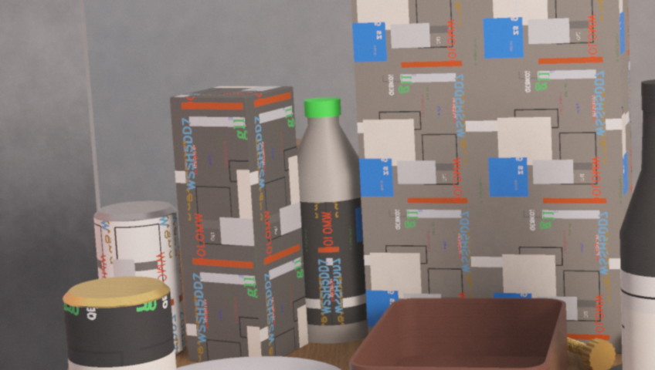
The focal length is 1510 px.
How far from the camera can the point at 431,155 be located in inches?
46.47

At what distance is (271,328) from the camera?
1.187 meters

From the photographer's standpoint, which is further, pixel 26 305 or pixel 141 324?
pixel 26 305

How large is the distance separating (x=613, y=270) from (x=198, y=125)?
1.104ft

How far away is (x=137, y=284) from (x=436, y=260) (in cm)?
32.3

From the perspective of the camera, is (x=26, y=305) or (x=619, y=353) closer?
(x=619, y=353)

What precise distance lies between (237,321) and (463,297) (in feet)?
0.579

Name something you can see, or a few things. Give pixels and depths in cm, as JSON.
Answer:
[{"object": "tray", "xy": [467, 335], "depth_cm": 116.7}, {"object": "bolt", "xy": [593, 353], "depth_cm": 111.2}]

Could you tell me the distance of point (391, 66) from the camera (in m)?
1.178

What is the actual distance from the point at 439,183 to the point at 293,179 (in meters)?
0.117

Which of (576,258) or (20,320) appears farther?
(20,320)

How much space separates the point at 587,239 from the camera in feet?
3.789

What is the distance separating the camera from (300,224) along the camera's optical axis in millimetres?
1221

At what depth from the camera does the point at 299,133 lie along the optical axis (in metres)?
3.885

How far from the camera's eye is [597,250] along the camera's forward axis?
3.786 ft

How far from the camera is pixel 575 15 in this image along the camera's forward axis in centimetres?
112.8

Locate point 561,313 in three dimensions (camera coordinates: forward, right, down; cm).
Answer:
(110.4, 17.0, 9.4)

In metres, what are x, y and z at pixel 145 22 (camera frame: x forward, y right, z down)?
(3.932, -0.472, -0.422)
